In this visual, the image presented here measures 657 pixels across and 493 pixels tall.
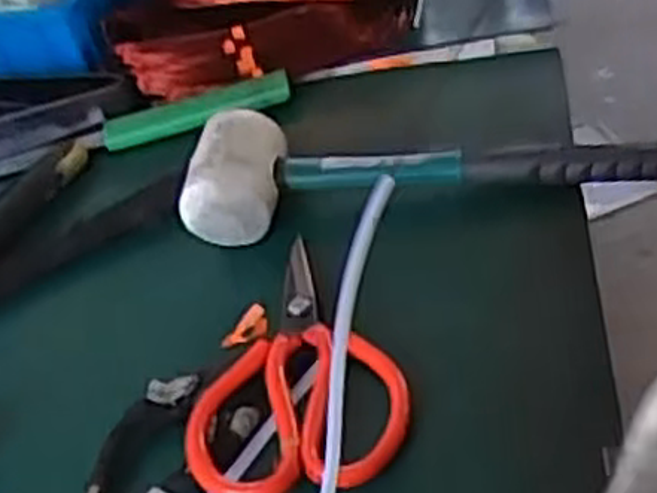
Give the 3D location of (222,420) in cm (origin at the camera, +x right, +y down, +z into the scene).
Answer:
(-4.3, 7.8, 47.7)

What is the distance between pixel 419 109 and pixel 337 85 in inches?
2.10

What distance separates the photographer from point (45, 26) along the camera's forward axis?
28.42 inches

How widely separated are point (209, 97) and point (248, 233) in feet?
0.490

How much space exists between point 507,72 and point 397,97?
0.073m

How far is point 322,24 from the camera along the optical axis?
704 mm

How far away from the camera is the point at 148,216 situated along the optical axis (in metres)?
0.626

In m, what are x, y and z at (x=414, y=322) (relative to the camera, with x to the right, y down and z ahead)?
(0.045, 0.039, 0.521)

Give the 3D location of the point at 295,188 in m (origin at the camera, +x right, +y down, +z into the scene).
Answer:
(-0.014, -0.031, 0.586)

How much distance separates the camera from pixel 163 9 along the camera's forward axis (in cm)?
73.9

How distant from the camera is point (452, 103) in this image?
2.234 ft

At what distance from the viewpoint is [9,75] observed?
751mm

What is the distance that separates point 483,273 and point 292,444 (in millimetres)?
155

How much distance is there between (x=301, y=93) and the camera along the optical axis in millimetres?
681

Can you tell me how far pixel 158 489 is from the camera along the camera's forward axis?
45.9cm

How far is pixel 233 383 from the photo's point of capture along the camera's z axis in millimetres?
487
